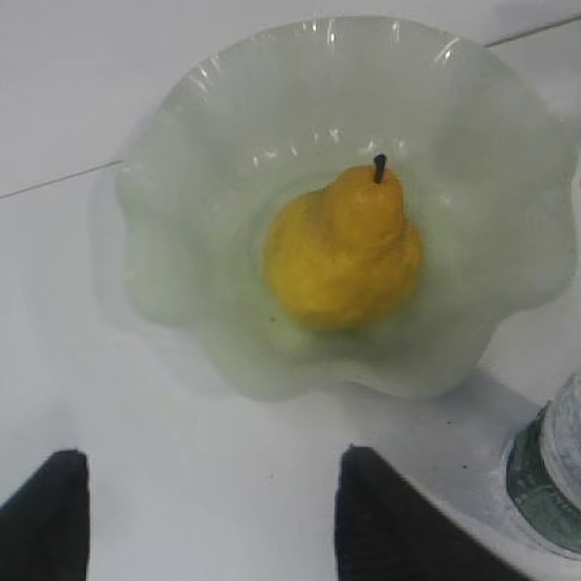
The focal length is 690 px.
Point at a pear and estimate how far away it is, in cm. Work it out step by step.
Pixel: (346, 254)
Edges: (264, 279), (414, 226)
Apparent size = √((414 − 264)² + (279 − 226)²) = 159 px
Physical size ≈ 7.4 cm
Depth = focal length × physical size / apparent size = 690 × 7.4 / 159 = 32.1 cm
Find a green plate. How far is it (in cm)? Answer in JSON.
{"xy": [171, 240], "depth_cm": 36.7}
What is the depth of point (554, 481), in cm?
23.7
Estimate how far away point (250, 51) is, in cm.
38.1
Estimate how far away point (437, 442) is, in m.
0.328
